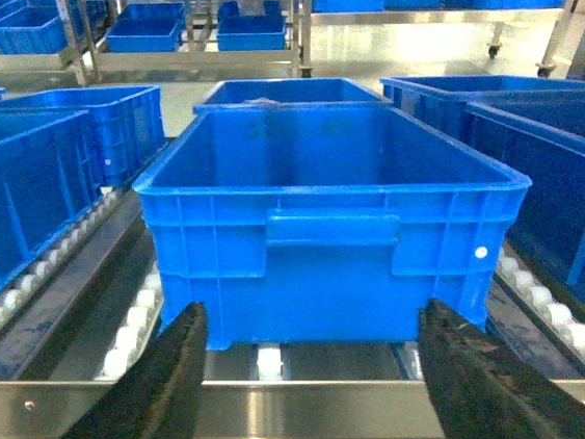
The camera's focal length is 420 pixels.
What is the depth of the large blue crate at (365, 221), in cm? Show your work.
Physical size: about 30.0 cm
Edges: (152, 231), (515, 215)
Size in pixels = sqrt((515 - 152)^2 + (231 - 215)^2) = 363 px
Distance from the camera = focal length * physical size / size in pixels = 420 * 30.0 / 363 = 34.7 cm
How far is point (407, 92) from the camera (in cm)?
94.5
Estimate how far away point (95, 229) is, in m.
0.710
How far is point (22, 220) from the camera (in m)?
0.551
